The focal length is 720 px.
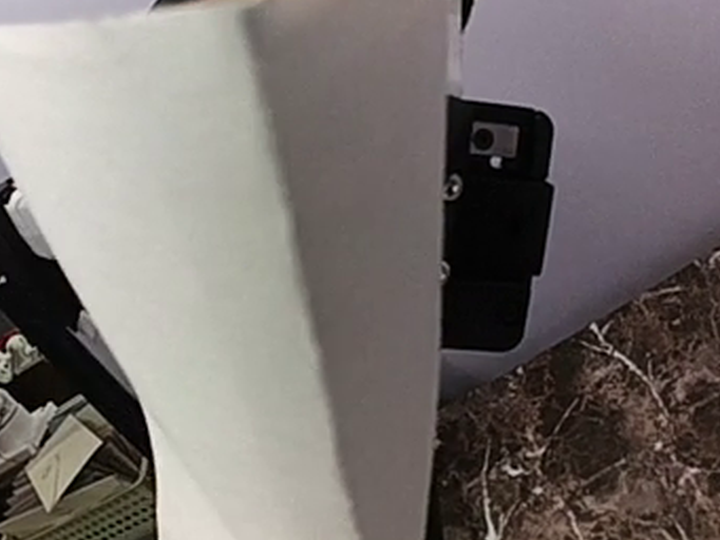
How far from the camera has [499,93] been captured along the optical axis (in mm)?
628

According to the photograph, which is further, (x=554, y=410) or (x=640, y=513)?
(x=554, y=410)

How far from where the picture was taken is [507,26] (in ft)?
1.97

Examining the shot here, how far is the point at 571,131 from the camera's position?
0.64 meters

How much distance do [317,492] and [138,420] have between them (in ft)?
2.53

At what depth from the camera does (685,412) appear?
1.738 feet

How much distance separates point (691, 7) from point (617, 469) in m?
0.41

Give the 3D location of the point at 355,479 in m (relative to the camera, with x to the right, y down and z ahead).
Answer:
(0.000, 0.020, 0.068)

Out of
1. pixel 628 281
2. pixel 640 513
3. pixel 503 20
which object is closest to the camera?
pixel 640 513

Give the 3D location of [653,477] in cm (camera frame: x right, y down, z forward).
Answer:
(22.0, 15.7, 50.0)

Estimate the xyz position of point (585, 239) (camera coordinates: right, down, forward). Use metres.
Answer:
(0.223, -0.029, 0.691)

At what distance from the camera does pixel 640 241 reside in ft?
2.27

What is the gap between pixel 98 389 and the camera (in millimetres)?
758

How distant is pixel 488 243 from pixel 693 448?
0.40 metres

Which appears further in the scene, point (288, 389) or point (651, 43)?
point (651, 43)

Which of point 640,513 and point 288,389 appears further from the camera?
point 640,513

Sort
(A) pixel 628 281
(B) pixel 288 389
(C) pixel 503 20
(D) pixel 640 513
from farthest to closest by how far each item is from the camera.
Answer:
(A) pixel 628 281, (C) pixel 503 20, (D) pixel 640 513, (B) pixel 288 389

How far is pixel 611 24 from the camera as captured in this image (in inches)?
23.59

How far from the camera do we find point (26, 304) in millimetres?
699

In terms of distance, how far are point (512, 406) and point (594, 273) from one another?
161mm

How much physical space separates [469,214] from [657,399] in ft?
1.43

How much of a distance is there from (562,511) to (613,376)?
14.1 cm

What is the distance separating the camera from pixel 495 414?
2.197 feet
